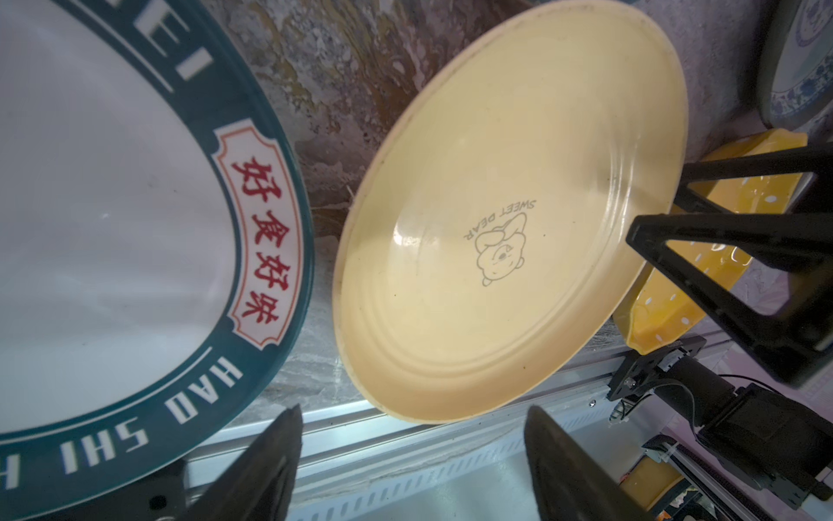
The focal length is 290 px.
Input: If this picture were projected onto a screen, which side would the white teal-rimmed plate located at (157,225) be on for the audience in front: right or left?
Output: Left.
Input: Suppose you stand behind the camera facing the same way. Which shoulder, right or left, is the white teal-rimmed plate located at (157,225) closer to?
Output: Left.
